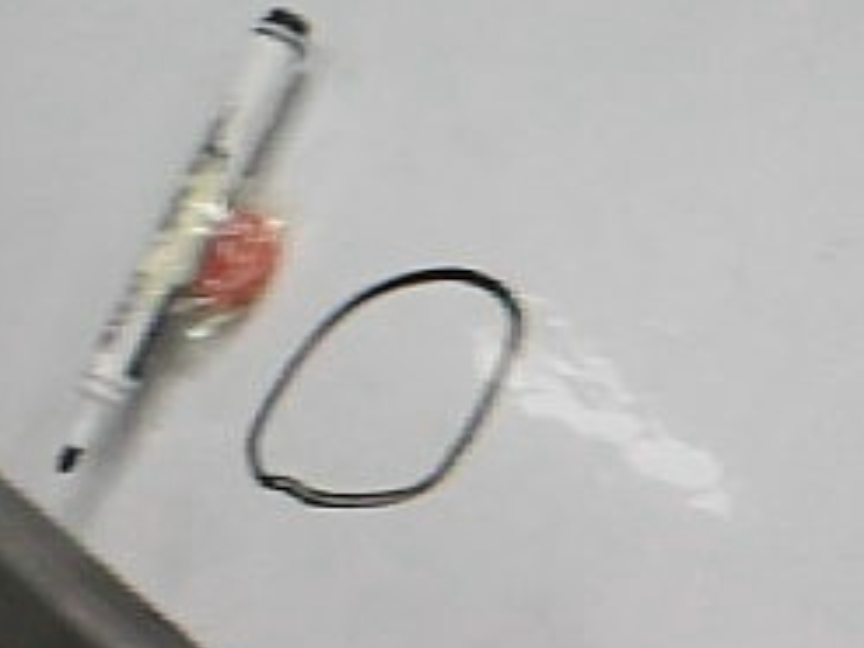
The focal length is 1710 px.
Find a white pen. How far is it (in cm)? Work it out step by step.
Pixel: (246, 117)
Opposite edges: (68, 470), (295, 16)
Apparent size = √((295 - 68)² + (470 - 16)²) = 508 px
True size ≈ 14.0 cm
Distance = focal length · true size / apparent size = 1710 · 14.0 / 508 = 47.1 cm
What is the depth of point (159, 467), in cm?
46.6
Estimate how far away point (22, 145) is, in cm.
54.5
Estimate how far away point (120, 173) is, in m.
0.513
